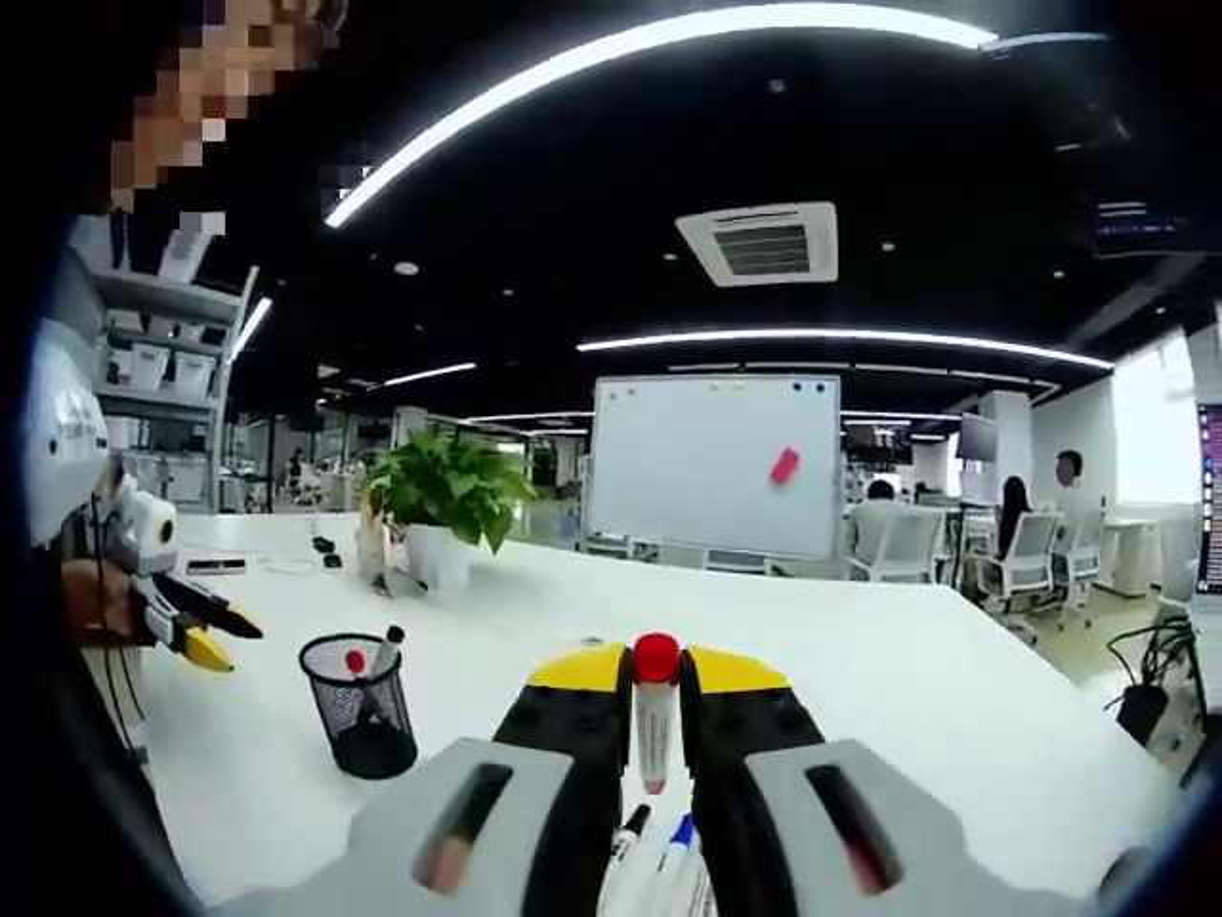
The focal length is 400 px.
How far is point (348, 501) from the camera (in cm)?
406.4
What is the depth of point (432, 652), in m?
0.45
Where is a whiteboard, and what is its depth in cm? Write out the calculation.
Location: (684, 449)
Endpoints: (712, 547), (715, 377)
Apparent size = sqrt((715 - 712)^2 + (547 - 377)^2) = 170 px
Physical size: about 60.4 cm
Distance = focal length * physical size / apparent size = 400 * 60.4 / 170 = 142.1 cm
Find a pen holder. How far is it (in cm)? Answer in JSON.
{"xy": [363, 707], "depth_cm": 19.8}
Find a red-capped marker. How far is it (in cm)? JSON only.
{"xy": [655, 654], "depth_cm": 10.7}
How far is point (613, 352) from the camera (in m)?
4.83
